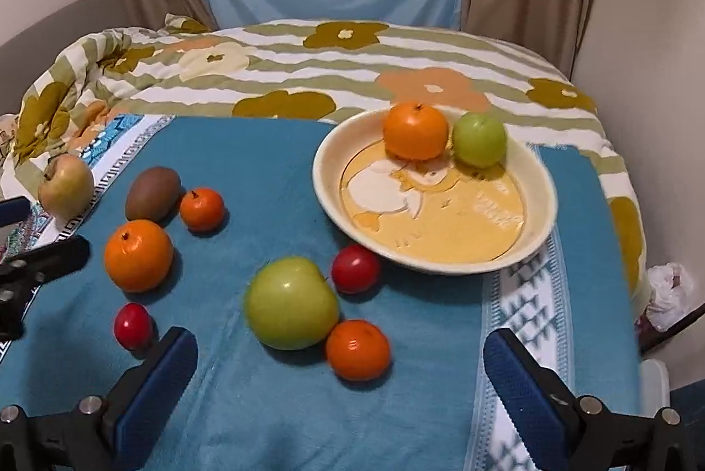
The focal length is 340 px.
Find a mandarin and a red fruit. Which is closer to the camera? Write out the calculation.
Mandarin: pixel (357, 348), depth ≈ 17.4 cm
Red fruit: pixel (356, 269), depth ≈ 21.4 cm
Depths: 17.4 < 21.4
Closer to the camera: mandarin
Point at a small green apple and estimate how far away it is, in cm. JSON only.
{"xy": [478, 140], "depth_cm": 26.7}
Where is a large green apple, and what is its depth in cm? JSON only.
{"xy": [292, 302], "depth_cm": 17.6}
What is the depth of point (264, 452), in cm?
16.3
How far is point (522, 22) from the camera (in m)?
1.062
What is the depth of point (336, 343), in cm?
17.9
